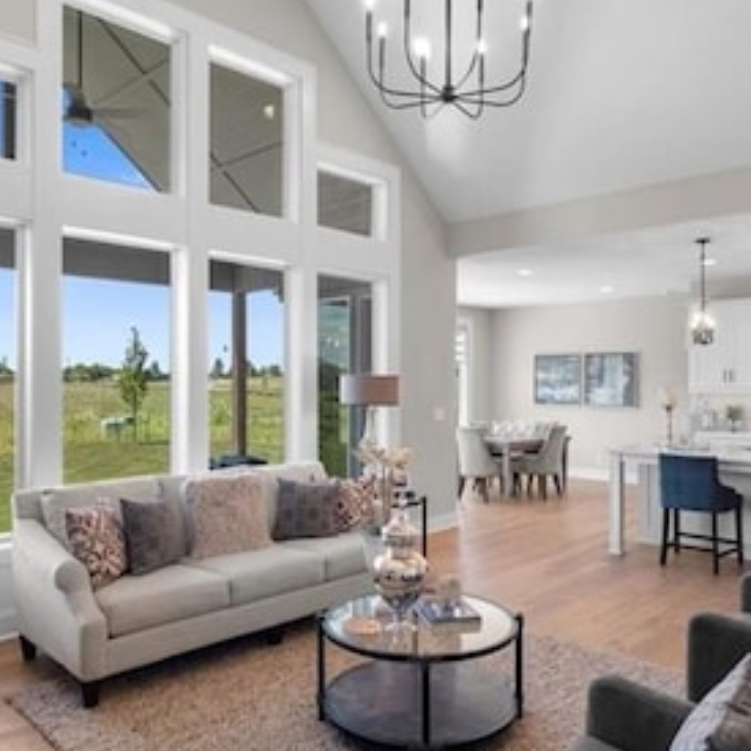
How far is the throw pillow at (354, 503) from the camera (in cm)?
474.0
